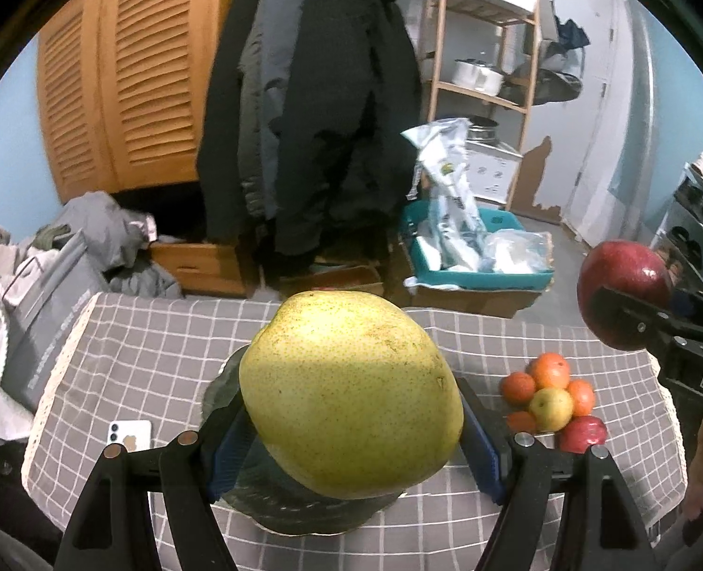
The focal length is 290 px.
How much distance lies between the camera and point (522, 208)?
63.19 inches

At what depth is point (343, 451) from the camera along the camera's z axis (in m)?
0.07

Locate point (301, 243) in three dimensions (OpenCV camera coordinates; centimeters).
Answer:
(-10.5, -8.8, 59.3)

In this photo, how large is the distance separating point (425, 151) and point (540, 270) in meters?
0.39

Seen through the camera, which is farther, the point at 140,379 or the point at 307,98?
the point at 307,98

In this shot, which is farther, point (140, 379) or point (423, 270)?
point (423, 270)

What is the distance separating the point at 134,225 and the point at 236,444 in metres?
0.84

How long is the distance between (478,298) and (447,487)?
44.3cm

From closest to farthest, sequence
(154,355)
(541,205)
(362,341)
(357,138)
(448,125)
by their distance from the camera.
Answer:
(362,341) → (154,355) → (448,125) → (357,138) → (541,205)

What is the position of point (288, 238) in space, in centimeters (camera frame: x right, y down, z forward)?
(-12.9, -9.8, 57.8)

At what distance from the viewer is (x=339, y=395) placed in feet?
0.21

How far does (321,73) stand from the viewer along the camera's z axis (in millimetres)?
409

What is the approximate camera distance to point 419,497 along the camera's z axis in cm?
22.1

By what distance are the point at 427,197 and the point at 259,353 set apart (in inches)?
29.47

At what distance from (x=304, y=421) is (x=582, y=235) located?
2.12 meters

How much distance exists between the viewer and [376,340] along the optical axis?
73mm

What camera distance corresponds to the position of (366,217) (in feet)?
2.17

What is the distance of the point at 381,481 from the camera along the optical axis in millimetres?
66

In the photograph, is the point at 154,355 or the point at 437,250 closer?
the point at 154,355

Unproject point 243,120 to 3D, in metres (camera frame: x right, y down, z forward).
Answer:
(-0.207, -0.319, 0.459)

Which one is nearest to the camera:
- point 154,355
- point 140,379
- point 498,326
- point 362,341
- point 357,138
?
point 362,341

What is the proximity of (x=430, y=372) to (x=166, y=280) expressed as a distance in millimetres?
947

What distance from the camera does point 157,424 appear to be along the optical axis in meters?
0.28
